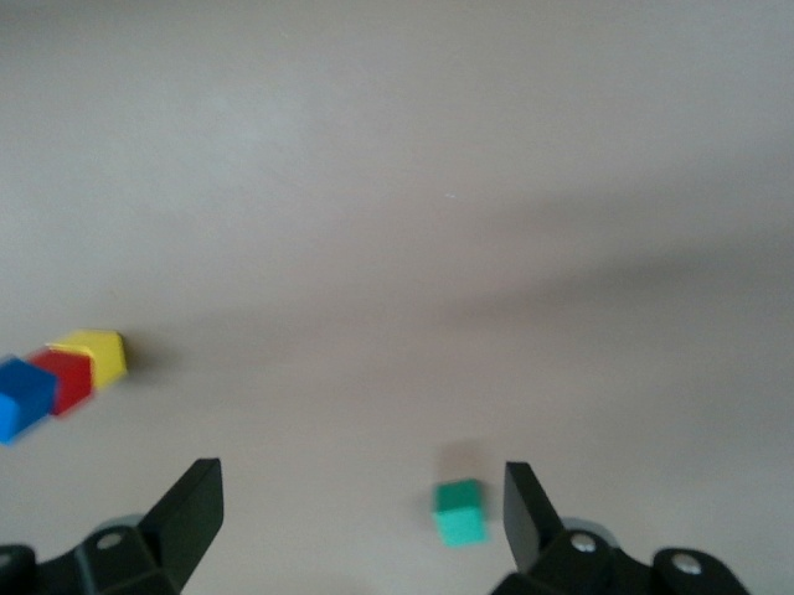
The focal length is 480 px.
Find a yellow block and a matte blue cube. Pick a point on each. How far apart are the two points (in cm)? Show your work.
Yellow block: at (103, 346), depth ≈ 51.9 cm
Matte blue cube: at (459, 515), depth ≈ 52.2 cm
Difference across the image ≈ 43.0 cm
Depth difference = 52.2 − 51.9 = 0.3 cm
Distance = √(difference across the image² + depth difference²) = √(43.0² + 0.3²) = 43.0 cm
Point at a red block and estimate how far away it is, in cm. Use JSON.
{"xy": [70, 368], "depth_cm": 46.9}
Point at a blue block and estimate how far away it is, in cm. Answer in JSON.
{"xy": [26, 384], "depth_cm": 43.0}
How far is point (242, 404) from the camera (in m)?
0.56
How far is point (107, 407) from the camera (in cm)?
57.5
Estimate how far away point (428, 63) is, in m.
0.43
